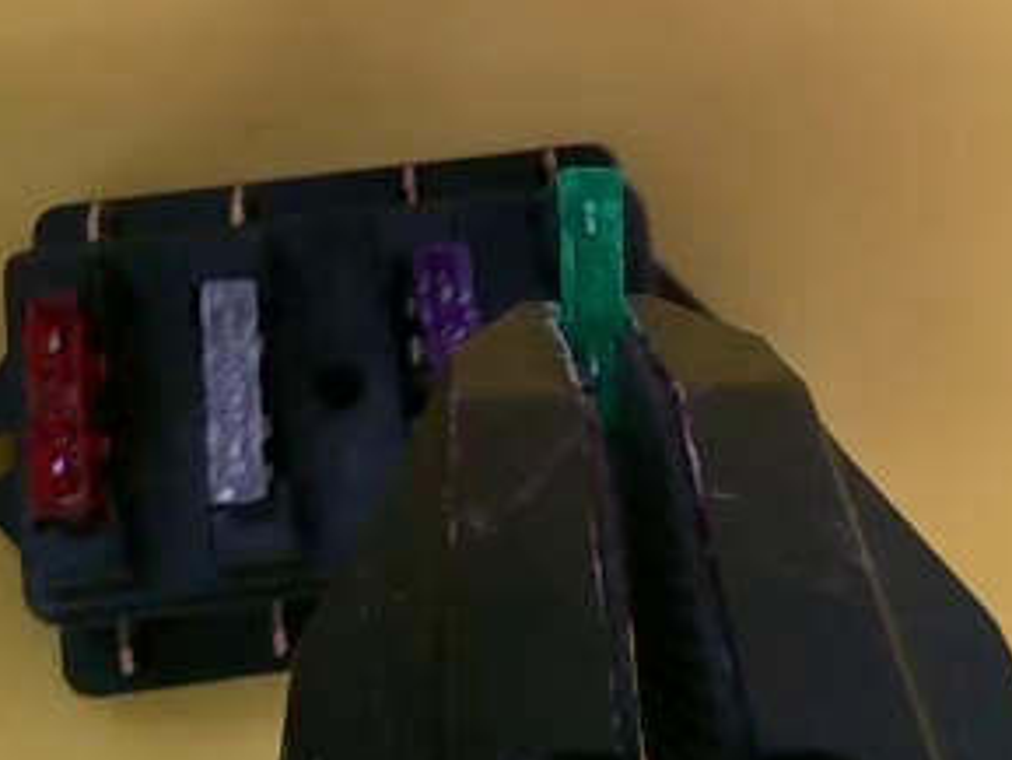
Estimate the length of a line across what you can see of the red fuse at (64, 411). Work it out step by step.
Actual size ≈ 2.1 cm
Endpoints: (61, 295), (68, 522)
Size in the image = √((68 − 61)² + (522 − 295)²) = 227 px
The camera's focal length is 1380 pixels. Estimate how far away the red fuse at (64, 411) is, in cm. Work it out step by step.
Distance = focal length × actual size ÷ size in the image = 1380 × 2.1 ÷ 227 = 12.8 cm
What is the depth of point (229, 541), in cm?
12.3
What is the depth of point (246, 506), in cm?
12.3
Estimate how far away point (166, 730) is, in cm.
14.2
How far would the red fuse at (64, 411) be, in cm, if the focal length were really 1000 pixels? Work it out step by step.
Distance = focal length × actual size ÷ size in the image = 1000 × 2.1 ÷ 227 = 9.3 cm
